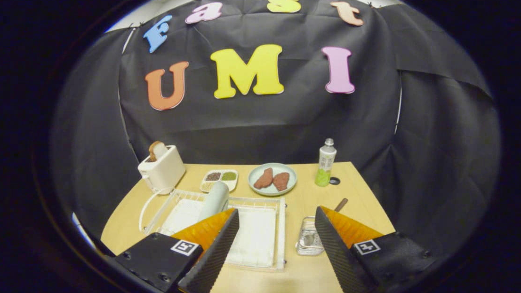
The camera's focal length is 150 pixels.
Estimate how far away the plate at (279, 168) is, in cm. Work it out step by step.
Physical size ≈ 20.0 cm
Opposite edges: (248, 179), (296, 179)
Size in the image = 296 − 248 = 48 px
Distance from the camera = focal length × physical size ÷ size in the image = 150 × 20.0 ÷ 48 = 62.5 cm
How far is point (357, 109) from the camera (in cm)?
72.3
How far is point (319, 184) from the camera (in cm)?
56.7
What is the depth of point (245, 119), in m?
0.73
